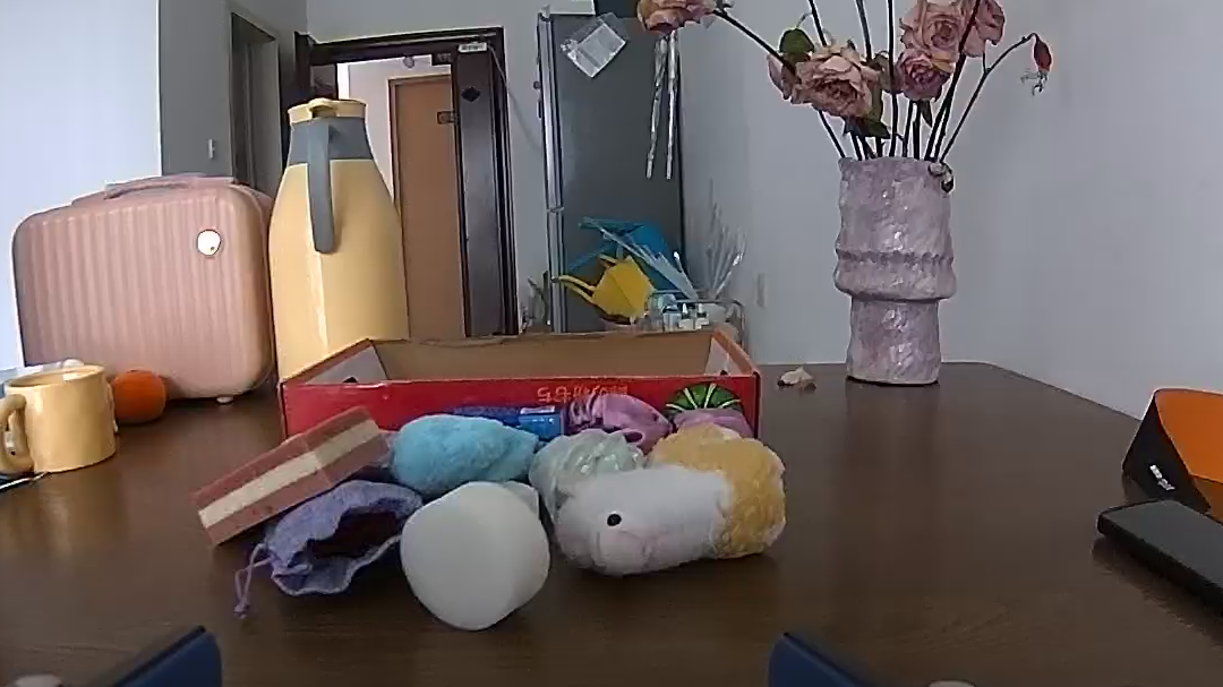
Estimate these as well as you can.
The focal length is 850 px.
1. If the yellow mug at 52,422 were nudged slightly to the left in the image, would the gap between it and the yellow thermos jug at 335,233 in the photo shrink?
no
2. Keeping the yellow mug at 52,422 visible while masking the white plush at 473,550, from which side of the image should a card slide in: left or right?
right
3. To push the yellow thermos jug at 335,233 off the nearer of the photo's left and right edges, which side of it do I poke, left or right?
right
